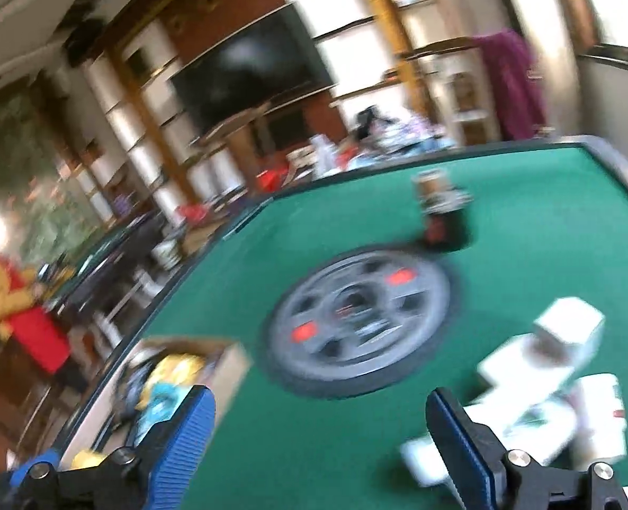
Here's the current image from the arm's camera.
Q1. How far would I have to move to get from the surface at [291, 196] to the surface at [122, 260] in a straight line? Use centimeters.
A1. I get 137.0 centimeters.

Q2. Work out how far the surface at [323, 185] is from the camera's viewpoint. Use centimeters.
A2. The depth is 72.0 centimeters.

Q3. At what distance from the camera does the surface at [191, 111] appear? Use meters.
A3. The camera is 2.341 meters from the surface at [191, 111].

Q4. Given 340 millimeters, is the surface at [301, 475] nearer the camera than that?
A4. yes

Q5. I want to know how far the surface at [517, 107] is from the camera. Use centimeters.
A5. Somewhere near 90.0 centimeters.

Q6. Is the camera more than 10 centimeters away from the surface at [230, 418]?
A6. yes

